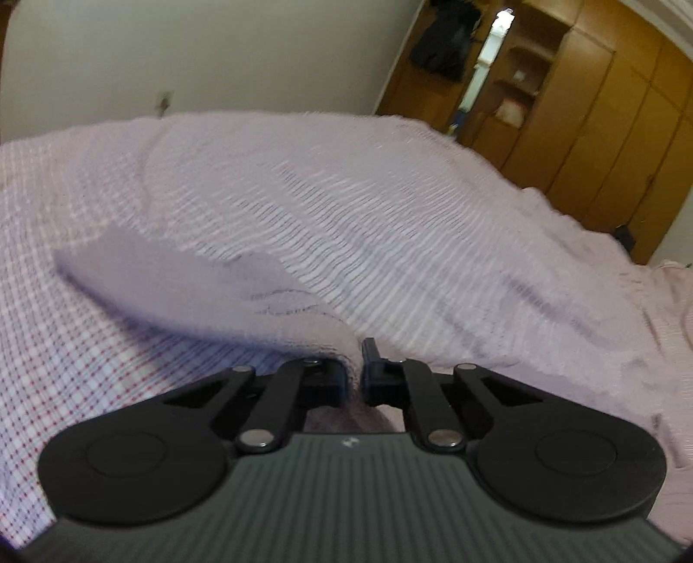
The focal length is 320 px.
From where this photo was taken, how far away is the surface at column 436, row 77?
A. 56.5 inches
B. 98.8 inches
B
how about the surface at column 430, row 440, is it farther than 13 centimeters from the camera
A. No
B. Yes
A
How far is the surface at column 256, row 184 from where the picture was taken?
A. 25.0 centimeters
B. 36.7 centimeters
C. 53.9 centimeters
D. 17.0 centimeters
B
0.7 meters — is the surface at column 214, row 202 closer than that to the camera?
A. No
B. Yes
B
